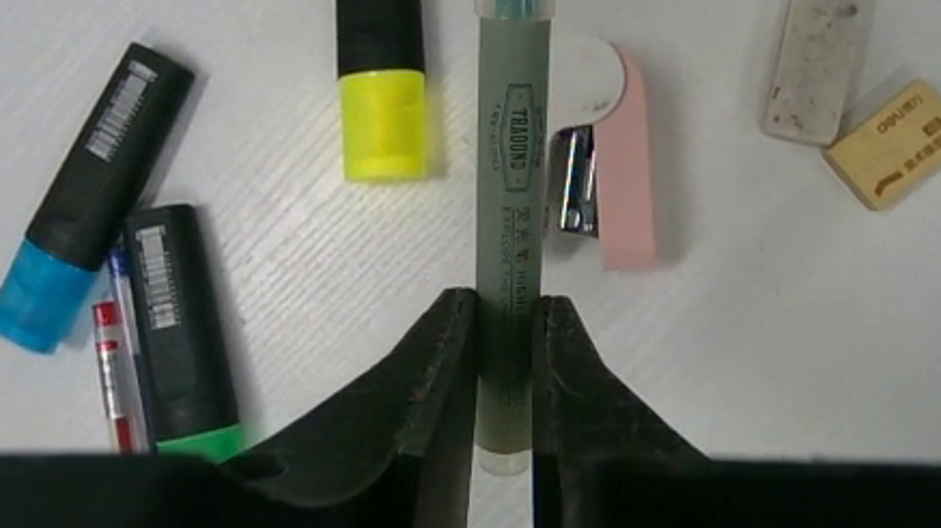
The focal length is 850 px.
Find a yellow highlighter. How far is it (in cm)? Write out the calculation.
Location: (382, 78)
Edge pixels: (337, 15), (421, 10)
Size in the image = sqrt((421 - 337)^2 + (15 - 10)^2) = 84 px
Physical size: about 2.6 cm
Depth = focal length * physical size / size in the image = 850 * 2.6 / 84 = 26.3 cm
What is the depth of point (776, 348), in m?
0.25
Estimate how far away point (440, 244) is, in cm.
26.4
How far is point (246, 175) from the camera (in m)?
0.27
